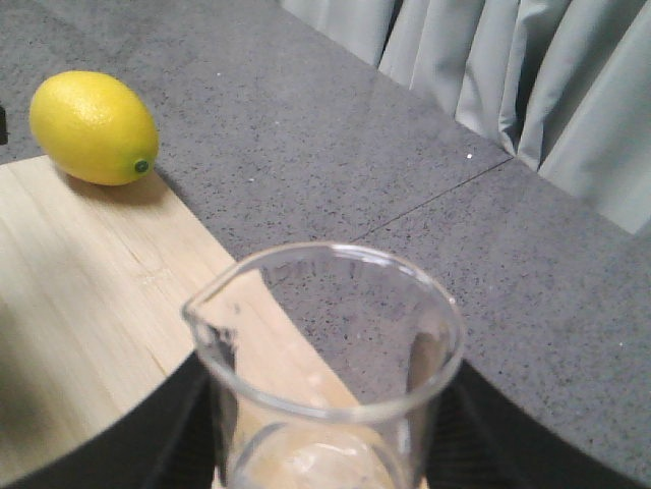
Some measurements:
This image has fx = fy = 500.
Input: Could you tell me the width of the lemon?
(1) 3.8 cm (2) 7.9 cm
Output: 2
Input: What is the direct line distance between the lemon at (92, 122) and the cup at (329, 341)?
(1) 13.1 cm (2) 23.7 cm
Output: 2
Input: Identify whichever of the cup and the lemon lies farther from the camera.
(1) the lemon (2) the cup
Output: 1
